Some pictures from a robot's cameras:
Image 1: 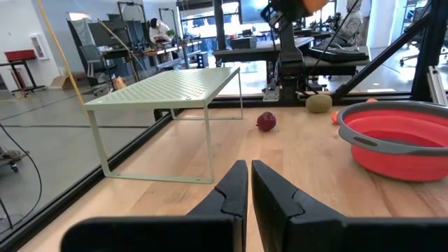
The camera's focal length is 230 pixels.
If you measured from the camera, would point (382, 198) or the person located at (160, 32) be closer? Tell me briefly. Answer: Point (382, 198) is closest.
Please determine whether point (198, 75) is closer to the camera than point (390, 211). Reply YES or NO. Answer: NO
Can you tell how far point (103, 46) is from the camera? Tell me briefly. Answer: I'd estimate 365.0 cm.
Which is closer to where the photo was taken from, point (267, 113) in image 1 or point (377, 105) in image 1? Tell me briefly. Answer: Point (377, 105) in image 1 is closest.
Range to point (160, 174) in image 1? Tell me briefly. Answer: 43.9 cm, roughly.
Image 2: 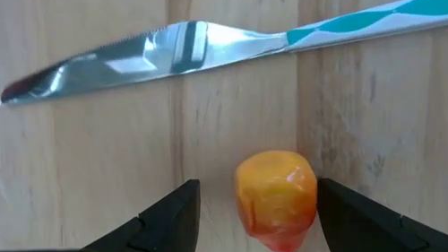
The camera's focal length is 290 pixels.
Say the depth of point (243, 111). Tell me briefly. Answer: Roughly 10.7 cm from the viewpoint.
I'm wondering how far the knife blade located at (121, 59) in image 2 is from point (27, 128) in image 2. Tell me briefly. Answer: It's about 4.8 cm.
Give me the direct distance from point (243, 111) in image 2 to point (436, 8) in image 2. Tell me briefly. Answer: That's roughly 7.0 cm.
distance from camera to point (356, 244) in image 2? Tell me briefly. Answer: That's 7.7 cm.
